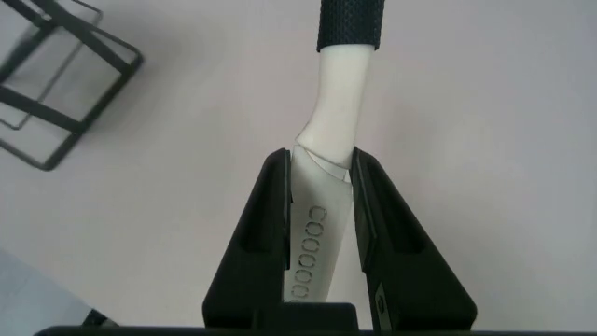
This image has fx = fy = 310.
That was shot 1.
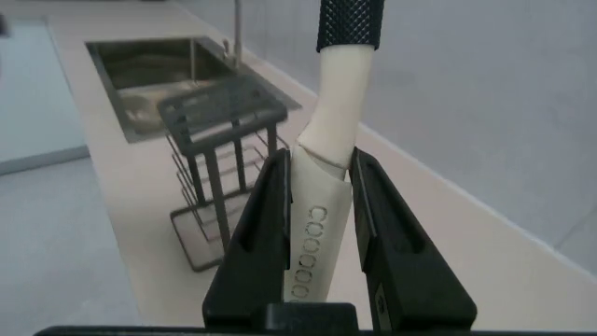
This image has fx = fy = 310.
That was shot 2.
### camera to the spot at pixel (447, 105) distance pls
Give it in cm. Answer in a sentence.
From the viewpoint of this photo, the spot at pixel (447, 105) is 62.7 centimeters away.

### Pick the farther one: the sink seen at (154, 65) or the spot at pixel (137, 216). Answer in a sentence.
From the camera's viewpoint, the farther of the sink seen at (154, 65) and the spot at pixel (137, 216) is the sink seen at (154, 65).

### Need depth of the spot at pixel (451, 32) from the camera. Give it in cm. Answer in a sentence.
The camera sees the spot at pixel (451, 32) at a depth of 57.6 centimeters.

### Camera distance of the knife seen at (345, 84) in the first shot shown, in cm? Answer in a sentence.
The camera is separated from the knife seen at (345, 84) in the first shot shown by 11.2 centimeters.

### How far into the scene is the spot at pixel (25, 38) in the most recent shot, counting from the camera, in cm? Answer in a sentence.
The spot at pixel (25, 38) in the most recent shot sits 130.4 centimeters from the camera.

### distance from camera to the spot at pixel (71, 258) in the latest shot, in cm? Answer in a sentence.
The distance from the camera to the spot at pixel (71, 258) in the latest shot is 133.3 centimeters.

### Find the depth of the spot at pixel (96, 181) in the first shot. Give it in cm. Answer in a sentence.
From the lens, the spot at pixel (96, 181) in the first shot is about 32.0 centimeters away.

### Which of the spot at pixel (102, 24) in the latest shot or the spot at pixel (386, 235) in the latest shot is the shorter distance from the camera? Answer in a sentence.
Depth-wise, of the spot at pixel (102, 24) in the latest shot and the spot at pixel (386, 235) in the latest shot, the nearer is the spot at pixel (386, 235) in the latest shot.

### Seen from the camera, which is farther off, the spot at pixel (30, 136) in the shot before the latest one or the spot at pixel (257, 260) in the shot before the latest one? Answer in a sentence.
As for the spot at pixel (30, 136) in the shot before the latest one and the spot at pixel (257, 260) in the shot before the latest one, the farther away is the spot at pixel (30, 136) in the shot before the latest one.

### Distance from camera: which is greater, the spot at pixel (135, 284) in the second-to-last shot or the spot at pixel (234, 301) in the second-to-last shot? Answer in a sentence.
Looking at the spot at pixel (135, 284) in the second-to-last shot and the spot at pixel (234, 301) in the second-to-last shot, the one further back is the spot at pixel (135, 284) in the second-to-last shot.

